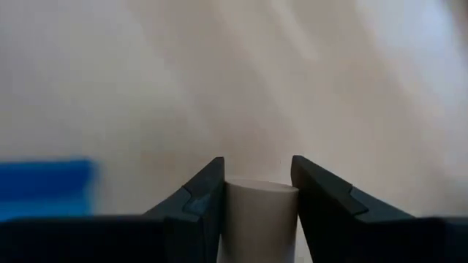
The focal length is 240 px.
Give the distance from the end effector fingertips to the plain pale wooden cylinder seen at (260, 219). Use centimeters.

3.0 centimeters

